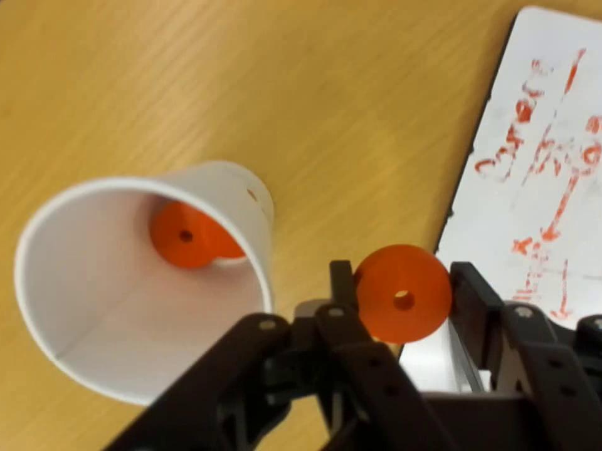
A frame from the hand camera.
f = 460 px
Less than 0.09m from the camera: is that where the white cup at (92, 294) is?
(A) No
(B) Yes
(A)
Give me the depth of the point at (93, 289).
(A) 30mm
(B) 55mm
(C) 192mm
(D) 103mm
(C)
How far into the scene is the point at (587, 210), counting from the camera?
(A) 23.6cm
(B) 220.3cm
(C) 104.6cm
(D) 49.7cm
(A)
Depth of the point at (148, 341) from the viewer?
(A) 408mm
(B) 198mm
(B)
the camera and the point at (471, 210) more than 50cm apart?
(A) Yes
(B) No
(B)
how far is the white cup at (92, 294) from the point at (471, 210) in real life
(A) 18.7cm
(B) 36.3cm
(A)
